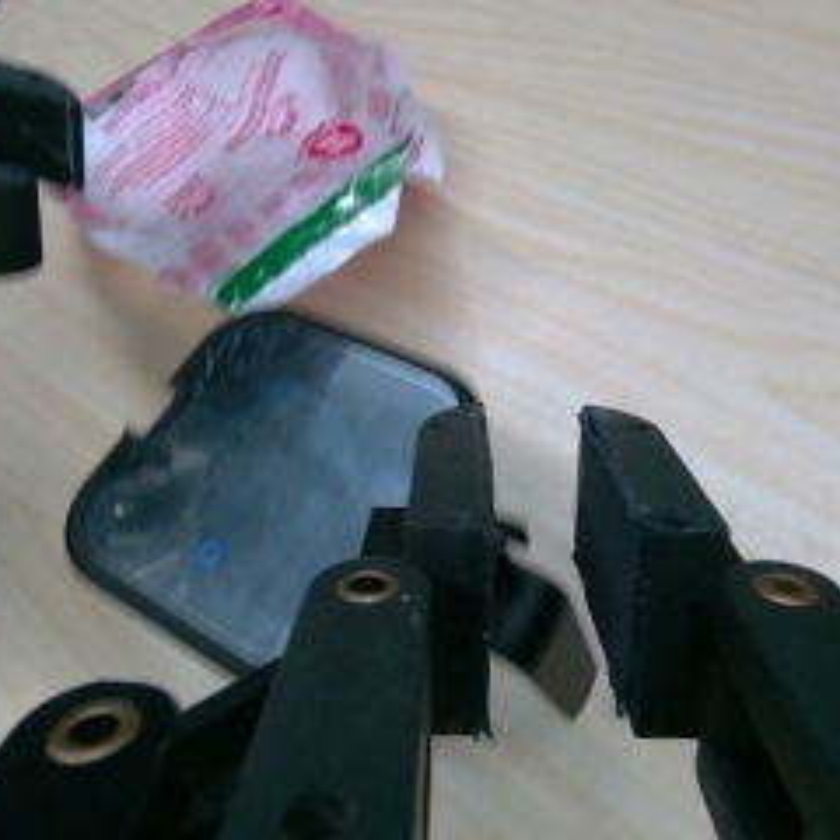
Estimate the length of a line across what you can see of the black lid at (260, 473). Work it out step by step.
Real span: about 6.9 cm
Edges: (143, 614), (367, 345)
Apparent span = sqrt((367 - 143)^2 + (614 - 345)^2) = 350 px
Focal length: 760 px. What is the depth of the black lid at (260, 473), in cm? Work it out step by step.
Depth = focal length * real span / apparent span = 760 * 6.9 / 350 = 15.0 cm
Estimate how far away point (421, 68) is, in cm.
35.9
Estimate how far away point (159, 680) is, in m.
0.227
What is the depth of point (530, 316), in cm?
27.3
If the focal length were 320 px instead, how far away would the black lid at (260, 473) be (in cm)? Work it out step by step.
Depth = focal length * real span / apparent span = 320 * 6.9 / 350 = 6.3 cm
